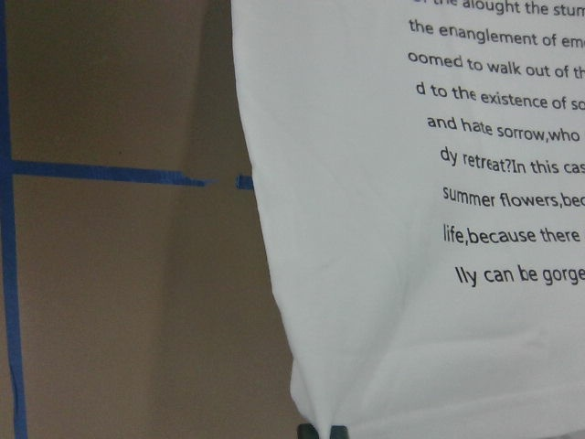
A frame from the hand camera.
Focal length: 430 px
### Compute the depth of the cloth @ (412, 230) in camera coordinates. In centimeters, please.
21.5 cm

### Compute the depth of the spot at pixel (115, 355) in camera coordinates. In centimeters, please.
31.6 cm

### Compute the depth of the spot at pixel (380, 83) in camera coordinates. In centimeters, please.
23.0 cm

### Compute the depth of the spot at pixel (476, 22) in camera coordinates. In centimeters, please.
24.3 cm

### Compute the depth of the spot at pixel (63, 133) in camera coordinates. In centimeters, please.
28.4 cm

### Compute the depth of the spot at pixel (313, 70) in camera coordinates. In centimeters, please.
22.3 cm

